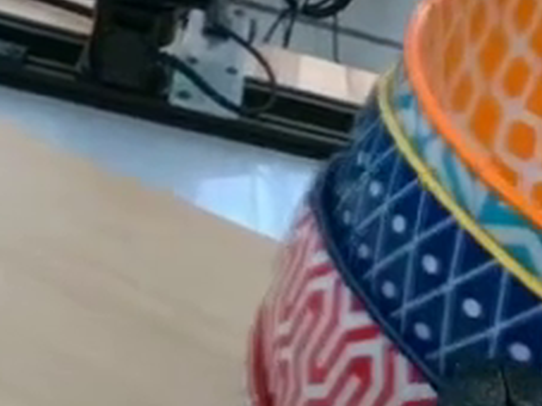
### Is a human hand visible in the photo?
No, none is visible

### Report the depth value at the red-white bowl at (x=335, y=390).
13.1 centimetres

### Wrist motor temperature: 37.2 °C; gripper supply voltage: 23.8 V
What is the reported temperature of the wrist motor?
37.2 °C

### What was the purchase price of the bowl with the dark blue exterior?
The photo does not show what the bowl cost, so its price cannot be determined.

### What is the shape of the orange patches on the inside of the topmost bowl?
Roughly hexagonal

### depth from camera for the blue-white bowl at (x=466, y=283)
11.1 centimetres

